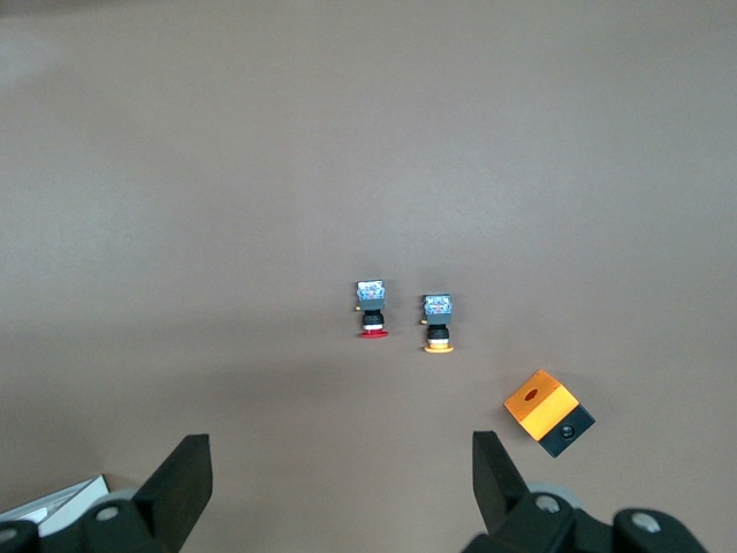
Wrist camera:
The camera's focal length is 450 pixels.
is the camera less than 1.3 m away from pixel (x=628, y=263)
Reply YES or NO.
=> YES
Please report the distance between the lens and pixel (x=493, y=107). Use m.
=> 0.594 m
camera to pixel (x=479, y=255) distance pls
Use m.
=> 0.609 m
